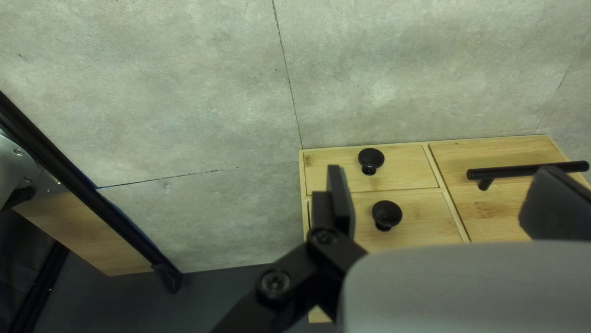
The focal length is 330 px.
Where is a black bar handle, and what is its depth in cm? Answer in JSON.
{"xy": [523, 170], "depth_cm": 35.1}
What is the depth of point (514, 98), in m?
0.39
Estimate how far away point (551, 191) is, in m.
0.13
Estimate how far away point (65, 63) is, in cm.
33.1
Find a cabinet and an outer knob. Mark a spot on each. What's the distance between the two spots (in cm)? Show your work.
Cabinet: at (492, 154), depth ≈ 41.5 cm
Outer knob: at (371, 158), depth ≈ 38.5 cm
Gap in the image plane ≈ 16.0 cm
Depth gap = 41.5 - 38.5 = 3.0 cm
Total distance = sqrt(gap in the image plane^2 + depth gap^2) = sqrt(16.0^2 + 3.0^2) = 16.3 cm
